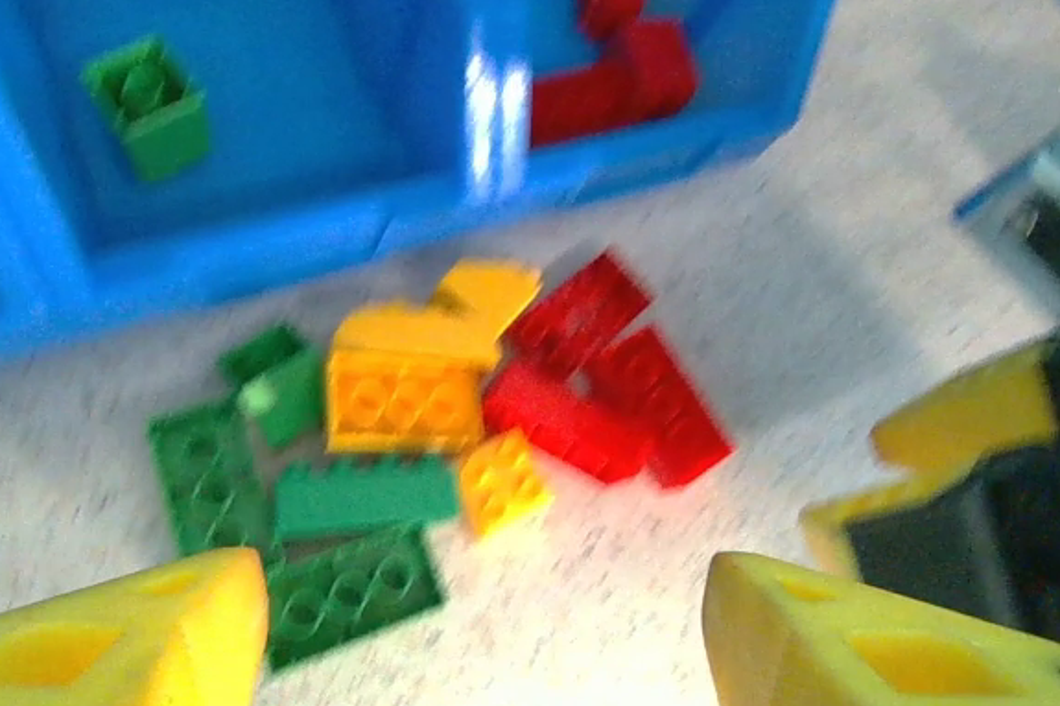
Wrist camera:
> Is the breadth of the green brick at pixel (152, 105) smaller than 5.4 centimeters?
yes
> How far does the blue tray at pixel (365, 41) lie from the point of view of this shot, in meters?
0.319
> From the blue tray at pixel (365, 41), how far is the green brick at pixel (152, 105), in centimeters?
10.1
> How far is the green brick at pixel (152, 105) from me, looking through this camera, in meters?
0.262
